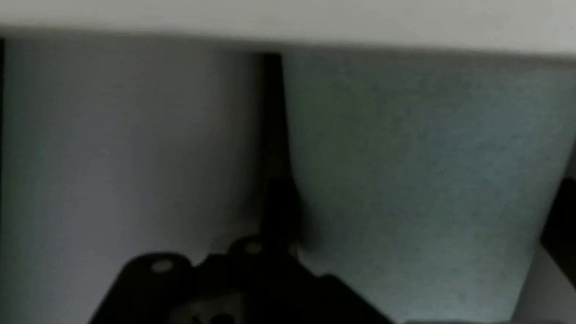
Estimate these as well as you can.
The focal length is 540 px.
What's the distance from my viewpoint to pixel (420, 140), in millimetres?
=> approx. 114 mm
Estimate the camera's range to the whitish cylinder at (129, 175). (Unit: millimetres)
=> approx. 140 mm
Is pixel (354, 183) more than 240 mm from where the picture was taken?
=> no
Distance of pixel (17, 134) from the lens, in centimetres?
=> approx. 14.6 cm
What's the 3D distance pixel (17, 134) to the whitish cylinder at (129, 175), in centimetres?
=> approx. 3.4 cm
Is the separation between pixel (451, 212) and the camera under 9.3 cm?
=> no
